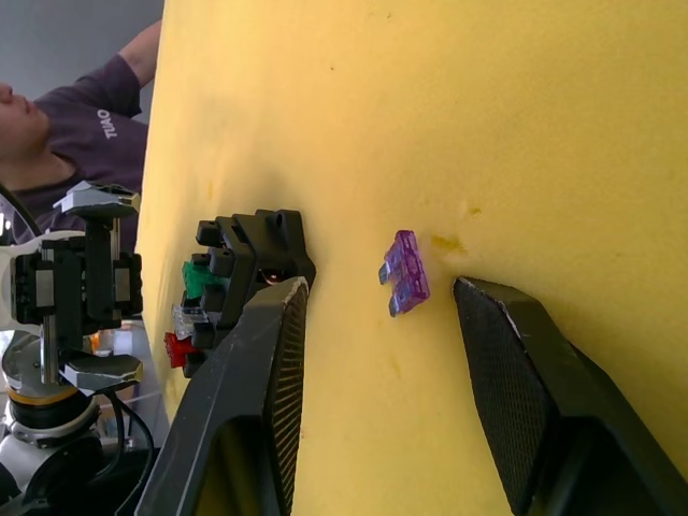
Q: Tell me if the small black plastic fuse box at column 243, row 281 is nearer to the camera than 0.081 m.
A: Nope
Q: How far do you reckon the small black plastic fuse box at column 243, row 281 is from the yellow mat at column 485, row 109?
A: 0.093 m
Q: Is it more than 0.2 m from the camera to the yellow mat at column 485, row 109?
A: Nope
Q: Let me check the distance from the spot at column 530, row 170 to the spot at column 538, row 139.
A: 0.006 m
